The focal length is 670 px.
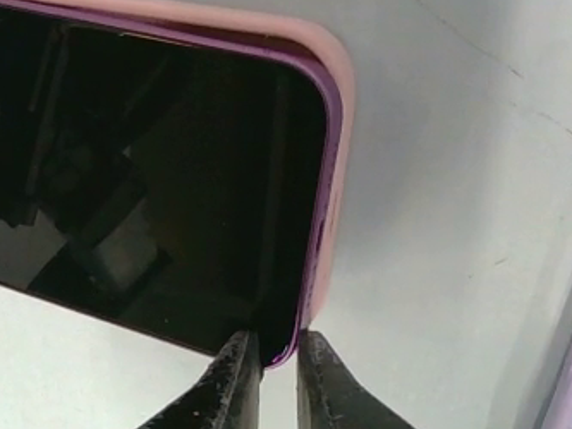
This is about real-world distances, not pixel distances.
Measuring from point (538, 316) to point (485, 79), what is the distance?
53mm

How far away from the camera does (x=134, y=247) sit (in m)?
0.156

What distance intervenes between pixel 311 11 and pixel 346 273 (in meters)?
0.059

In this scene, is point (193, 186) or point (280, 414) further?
point (280, 414)

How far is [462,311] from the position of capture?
0.152m

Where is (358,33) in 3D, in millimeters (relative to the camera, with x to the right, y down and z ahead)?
(15, -36, 140)

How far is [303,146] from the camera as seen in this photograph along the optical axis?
13.6 cm

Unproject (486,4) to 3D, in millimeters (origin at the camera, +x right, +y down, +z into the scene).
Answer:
(38, -39, 130)

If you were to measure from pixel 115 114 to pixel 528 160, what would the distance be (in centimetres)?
8.6

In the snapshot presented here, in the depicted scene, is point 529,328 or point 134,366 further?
point 134,366

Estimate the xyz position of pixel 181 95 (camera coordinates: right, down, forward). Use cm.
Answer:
(-2.1, -2.4, 14.0)

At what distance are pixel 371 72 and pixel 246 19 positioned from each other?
0.029 meters

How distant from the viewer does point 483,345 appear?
0.500 feet

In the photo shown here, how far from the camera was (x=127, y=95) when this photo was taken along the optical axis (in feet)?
0.472

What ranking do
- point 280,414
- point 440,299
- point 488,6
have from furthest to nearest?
1. point 280,414
2. point 440,299
3. point 488,6

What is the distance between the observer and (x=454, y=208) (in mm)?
144

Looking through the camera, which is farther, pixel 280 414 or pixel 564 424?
pixel 280 414

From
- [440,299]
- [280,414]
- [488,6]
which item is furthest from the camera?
[280,414]

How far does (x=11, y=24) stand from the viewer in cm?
14.9

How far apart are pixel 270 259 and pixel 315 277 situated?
11 mm

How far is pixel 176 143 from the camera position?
5.66 inches

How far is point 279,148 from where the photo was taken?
137mm

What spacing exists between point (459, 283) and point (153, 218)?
7.0 centimetres
